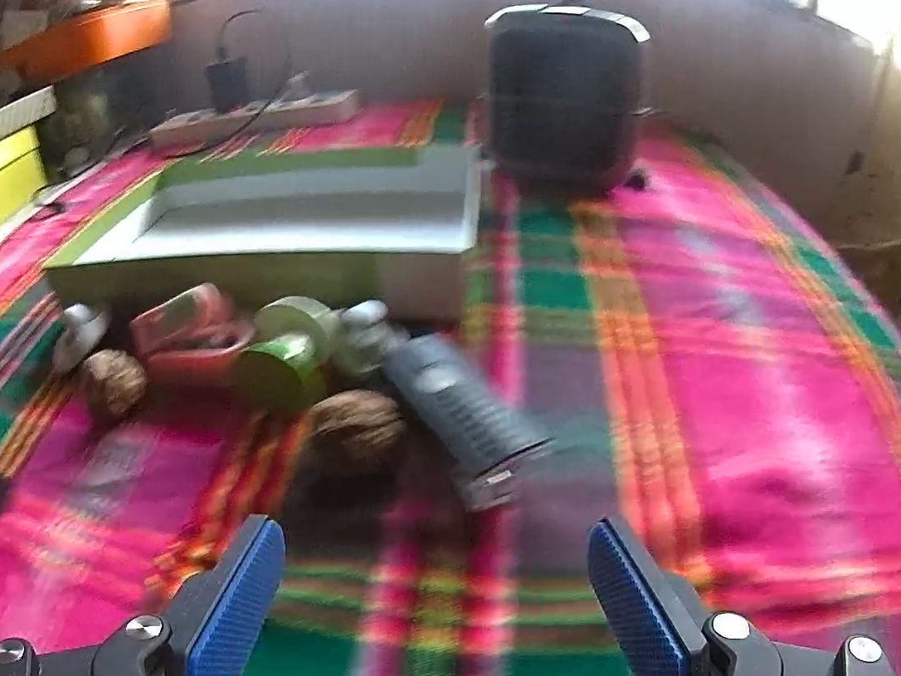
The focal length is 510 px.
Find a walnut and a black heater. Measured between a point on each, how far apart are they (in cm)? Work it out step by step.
Walnut: pixel (358, 428), depth ~ 15.5 cm
Black heater: pixel (566, 69), depth ~ 28.1 cm
Gap across the image ~ 25.1 cm
Depth gap = 28.1 - 15.5 = 12.6 cm
Straight-line distance = sqrt(gap across the image**2 + depth gap**2) = sqrt(25.1**2 + 12.6**2) = 28.1 cm
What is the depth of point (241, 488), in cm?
16.4
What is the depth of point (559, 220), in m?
0.300
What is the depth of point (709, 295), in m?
0.242
